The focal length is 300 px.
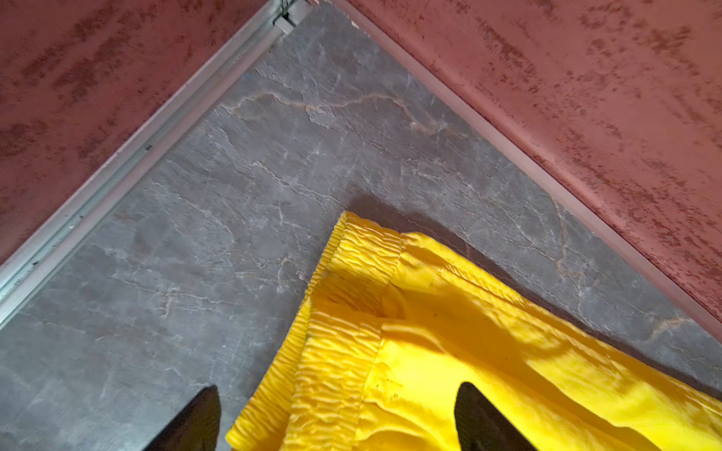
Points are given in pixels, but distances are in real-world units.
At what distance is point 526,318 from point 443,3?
24.8cm

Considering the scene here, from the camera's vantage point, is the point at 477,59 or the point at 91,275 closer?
the point at 91,275

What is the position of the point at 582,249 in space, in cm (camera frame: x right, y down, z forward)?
(20.1, 2.0, 29.1)

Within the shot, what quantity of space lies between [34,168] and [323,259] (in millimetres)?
238

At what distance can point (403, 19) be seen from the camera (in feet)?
0.955

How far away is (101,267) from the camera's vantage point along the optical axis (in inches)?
8.43

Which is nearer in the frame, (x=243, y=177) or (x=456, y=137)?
(x=243, y=177)

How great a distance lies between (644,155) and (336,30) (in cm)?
27.2

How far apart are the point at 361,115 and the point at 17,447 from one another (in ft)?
1.140

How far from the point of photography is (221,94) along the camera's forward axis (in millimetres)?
256

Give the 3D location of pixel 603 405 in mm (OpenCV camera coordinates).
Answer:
(180, 126, 237)

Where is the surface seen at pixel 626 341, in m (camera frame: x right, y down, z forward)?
(0.233, 0.097, 0.282)

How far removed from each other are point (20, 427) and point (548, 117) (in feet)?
1.524

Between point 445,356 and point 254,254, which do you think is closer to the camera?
point 445,356

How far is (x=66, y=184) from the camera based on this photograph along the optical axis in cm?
24.8

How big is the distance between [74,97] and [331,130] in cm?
19.8

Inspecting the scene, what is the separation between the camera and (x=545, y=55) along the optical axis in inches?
9.38

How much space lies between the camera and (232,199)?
24.1 centimetres

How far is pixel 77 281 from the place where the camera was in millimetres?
209

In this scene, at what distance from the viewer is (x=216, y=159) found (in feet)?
0.800

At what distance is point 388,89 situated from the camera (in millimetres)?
284
